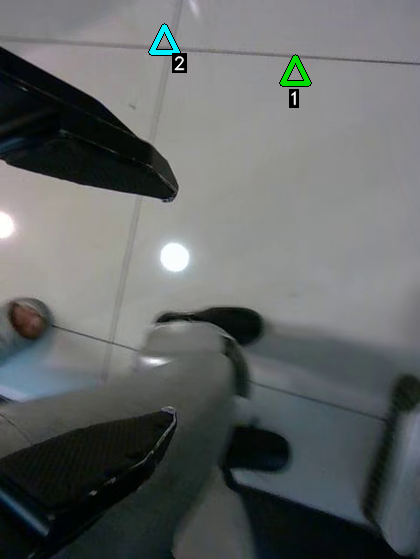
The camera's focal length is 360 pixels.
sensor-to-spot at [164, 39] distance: 60.0 centimeters
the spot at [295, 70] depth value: 55.4 centimeters
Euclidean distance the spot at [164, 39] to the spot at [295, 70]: 23.1 centimeters
